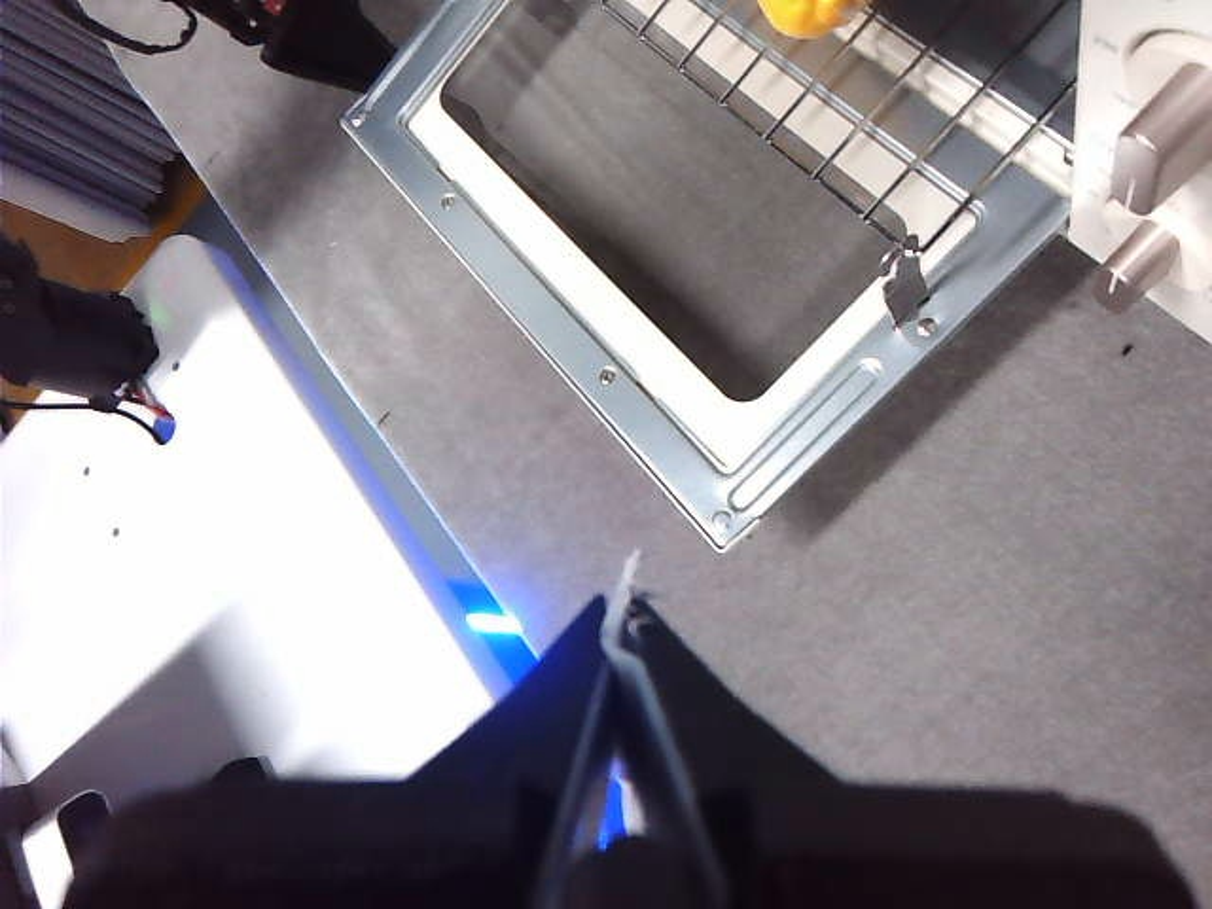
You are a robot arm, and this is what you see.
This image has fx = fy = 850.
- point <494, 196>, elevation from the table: 1.2 in
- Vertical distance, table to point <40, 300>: 2.9 in
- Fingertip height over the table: 8.5 in
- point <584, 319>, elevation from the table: 1.2 in
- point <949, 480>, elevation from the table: 0.0 in
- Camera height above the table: 13.4 in
